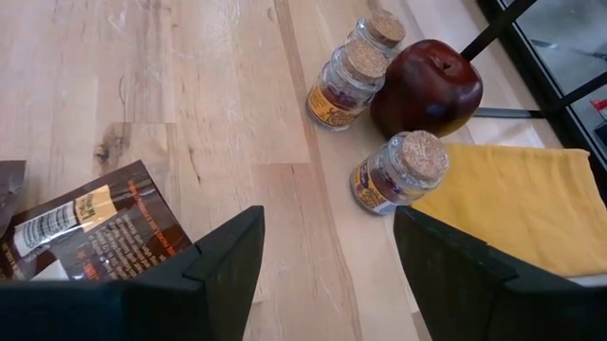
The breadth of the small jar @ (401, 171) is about 1.5 inches.
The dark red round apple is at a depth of 7.8 inches.
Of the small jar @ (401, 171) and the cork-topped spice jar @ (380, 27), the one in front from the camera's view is the small jar.
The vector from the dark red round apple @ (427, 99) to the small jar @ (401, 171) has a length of 2.2 inches.
